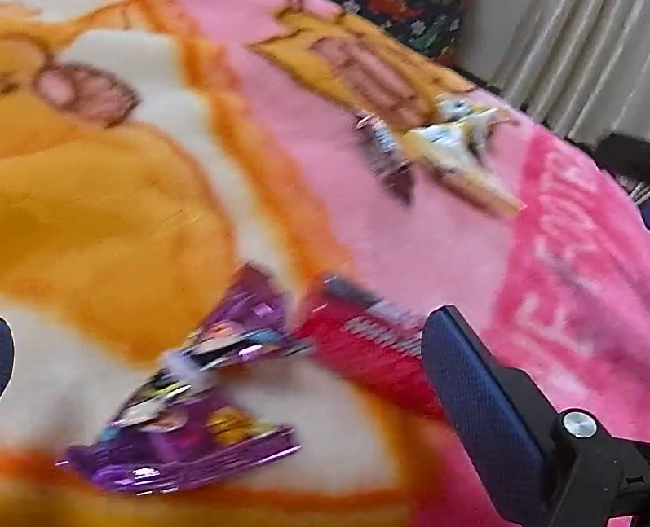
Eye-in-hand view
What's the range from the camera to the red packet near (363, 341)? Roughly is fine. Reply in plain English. Along the camera's viewing axis, the red packet near (363, 341) is 0.16 m out.
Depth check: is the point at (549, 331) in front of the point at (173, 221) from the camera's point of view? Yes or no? no
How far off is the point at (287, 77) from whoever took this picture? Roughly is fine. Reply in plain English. The distance from the camera to the point at (287, 77) is 0.29 m.
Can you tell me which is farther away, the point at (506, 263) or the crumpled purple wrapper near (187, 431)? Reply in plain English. Of the point at (506, 263) and the crumpled purple wrapper near (187, 431), the one with the larger depth is the point at (506, 263).
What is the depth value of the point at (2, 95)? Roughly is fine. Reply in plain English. The distance from the camera to the point at (2, 95) comes out to 0.21 m.
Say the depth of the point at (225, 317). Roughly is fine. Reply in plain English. The distance from the camera to the point at (225, 317) comes out to 0.14 m.
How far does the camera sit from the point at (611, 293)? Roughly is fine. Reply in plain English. From where the picture was taken, the point at (611, 293) is about 0.28 m away.
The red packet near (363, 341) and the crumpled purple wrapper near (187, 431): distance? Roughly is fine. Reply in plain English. The distance separating the red packet near (363, 341) and the crumpled purple wrapper near (187, 431) is roughly 0.06 m.
